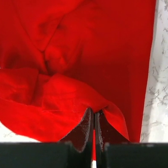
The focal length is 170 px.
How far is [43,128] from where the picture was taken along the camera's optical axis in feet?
0.940

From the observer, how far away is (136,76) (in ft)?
0.686

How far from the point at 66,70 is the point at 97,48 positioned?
0.180 feet

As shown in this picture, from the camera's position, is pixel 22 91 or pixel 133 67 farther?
pixel 22 91

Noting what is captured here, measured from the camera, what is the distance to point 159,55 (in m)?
0.193

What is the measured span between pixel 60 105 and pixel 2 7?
16.1 cm

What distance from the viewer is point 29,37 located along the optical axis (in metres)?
0.242

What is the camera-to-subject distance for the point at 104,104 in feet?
0.474

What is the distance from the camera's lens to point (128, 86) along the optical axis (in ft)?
0.713

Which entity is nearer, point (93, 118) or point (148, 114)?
point (93, 118)

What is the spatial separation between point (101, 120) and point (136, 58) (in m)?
0.119

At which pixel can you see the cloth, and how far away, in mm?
(102, 42), 211 mm

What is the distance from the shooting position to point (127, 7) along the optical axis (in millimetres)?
184

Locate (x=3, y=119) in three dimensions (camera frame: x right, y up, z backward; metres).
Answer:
(-0.142, -0.062, -0.301)

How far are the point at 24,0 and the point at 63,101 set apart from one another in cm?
14.1

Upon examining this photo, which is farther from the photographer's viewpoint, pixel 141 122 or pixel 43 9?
pixel 141 122

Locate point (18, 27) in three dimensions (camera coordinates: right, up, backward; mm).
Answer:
(-93, 80, -246)

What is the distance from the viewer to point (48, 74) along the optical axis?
0.837 ft
